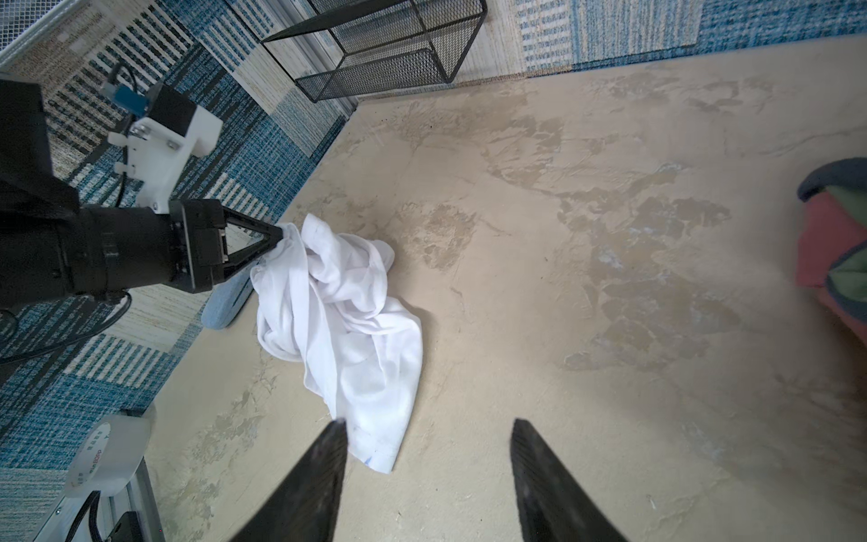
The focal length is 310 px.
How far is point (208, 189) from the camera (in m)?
0.572
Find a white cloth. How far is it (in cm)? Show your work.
Position in the image: (329, 320)
Opposite edges: (280, 241), (413, 401)
Apparent span = sqrt((413 - 280)^2 + (401 - 241)^2) = 208 px
True span ≈ 20.4 cm
Depth = focal length * true span / apparent span = 310 * 20.4 / 208 = 30.4 cm
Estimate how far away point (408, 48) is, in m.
0.506
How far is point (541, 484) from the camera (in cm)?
7.1
